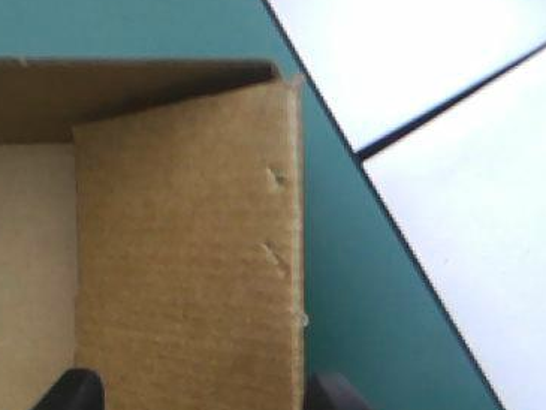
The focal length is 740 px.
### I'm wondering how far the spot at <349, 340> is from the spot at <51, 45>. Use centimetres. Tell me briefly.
17.1cm or so.

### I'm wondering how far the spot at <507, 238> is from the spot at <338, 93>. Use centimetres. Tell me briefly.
9.2cm or so.

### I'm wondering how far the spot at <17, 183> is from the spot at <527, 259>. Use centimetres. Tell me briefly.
21.2cm or so.

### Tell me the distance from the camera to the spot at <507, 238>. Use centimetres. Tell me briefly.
Around 31.8cm.

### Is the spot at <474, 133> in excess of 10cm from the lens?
Yes

